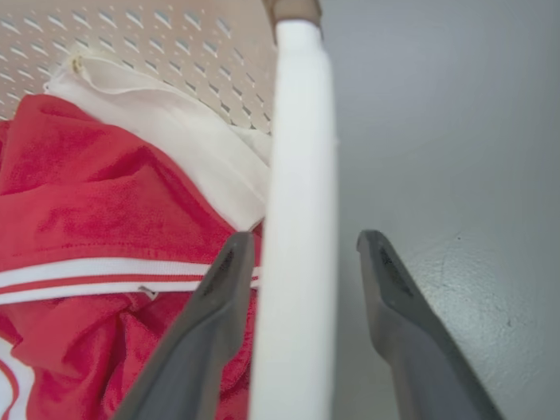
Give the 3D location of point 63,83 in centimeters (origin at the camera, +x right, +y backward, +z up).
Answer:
(-10.5, -19.0, 6.1)

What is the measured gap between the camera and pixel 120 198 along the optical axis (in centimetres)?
17.2

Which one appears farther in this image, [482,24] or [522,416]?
[482,24]

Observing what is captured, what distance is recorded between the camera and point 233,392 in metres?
0.164

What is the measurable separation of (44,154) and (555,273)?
0.768 ft

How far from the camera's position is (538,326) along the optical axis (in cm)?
16.5

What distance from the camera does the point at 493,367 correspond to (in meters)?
0.167

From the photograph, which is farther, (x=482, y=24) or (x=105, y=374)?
(x=482, y=24)

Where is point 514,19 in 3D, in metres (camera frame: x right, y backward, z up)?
(0.120, -0.193, 0.097)

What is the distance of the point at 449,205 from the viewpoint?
185 millimetres

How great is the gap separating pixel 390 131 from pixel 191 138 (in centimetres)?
10.0

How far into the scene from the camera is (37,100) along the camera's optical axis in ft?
0.617

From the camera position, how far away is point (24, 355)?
0.156 m

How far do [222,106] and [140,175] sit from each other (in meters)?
0.054

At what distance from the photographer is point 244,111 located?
0.642 feet

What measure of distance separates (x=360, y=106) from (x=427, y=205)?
0.063m

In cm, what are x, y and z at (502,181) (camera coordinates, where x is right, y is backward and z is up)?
(10.5, -18.0, 1.4)

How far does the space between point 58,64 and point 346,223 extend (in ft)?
0.535

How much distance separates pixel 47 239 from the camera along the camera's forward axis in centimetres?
16.2

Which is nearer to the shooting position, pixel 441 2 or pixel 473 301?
pixel 473 301

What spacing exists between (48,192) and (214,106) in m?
0.086
